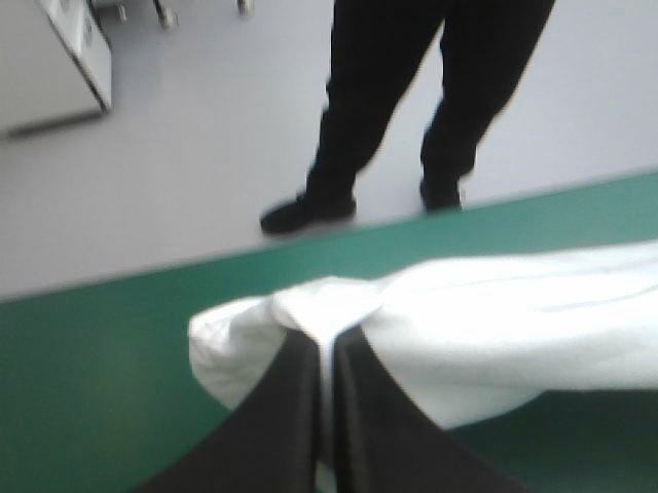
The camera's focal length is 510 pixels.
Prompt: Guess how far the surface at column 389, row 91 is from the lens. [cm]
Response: 81.3

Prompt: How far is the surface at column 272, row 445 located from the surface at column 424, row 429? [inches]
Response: 0.9

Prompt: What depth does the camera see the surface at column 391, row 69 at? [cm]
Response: 76.7

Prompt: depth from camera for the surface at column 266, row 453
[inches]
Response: 2.6

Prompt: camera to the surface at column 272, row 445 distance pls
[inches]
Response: 2.7

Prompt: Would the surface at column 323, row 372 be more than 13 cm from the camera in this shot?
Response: Nope

